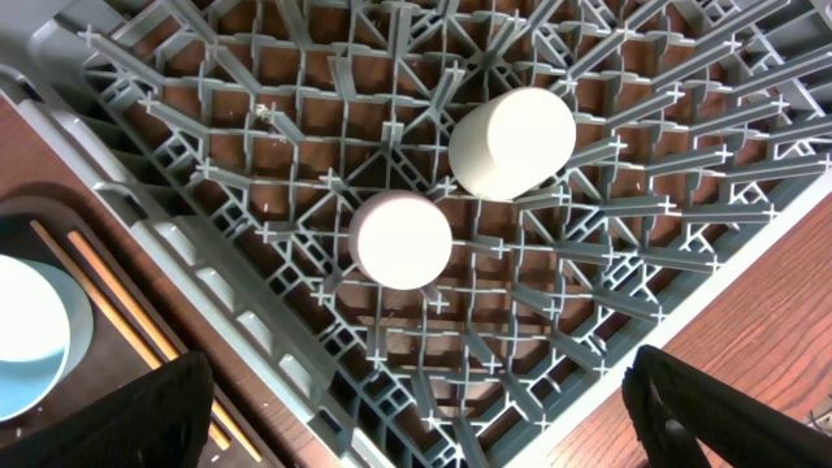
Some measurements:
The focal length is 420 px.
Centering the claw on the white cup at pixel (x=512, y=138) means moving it 2.4 inches to the right and 0.6 inches up.
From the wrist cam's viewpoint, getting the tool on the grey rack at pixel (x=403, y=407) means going down.
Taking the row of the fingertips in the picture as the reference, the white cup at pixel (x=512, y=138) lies above it.
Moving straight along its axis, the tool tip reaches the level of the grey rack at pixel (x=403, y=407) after 7.3 inches.
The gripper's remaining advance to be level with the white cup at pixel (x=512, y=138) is 7.4 inches.
